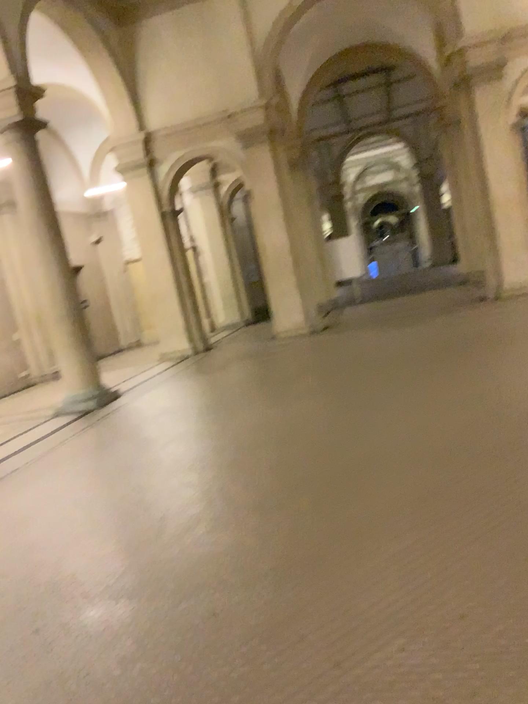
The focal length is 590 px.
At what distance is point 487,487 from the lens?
3.36 m

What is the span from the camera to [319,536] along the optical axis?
3182 mm

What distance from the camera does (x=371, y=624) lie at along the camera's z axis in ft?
7.65

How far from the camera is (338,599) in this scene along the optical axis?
2.55m

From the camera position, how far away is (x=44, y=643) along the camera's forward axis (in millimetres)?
2697

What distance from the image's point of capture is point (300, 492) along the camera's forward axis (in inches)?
152

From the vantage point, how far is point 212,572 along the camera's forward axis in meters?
3.03

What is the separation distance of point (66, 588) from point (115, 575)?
0.27 metres

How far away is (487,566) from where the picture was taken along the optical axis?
2580mm

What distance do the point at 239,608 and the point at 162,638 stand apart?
36cm

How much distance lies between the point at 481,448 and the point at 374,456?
731 mm

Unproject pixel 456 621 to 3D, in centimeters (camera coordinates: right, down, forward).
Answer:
(74, 106, 224)

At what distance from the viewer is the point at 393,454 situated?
4.19 metres

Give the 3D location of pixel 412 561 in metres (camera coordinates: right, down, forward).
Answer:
(0.70, 1.01, 2.74)

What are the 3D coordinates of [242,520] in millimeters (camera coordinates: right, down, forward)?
(-127, 1081, 3607)
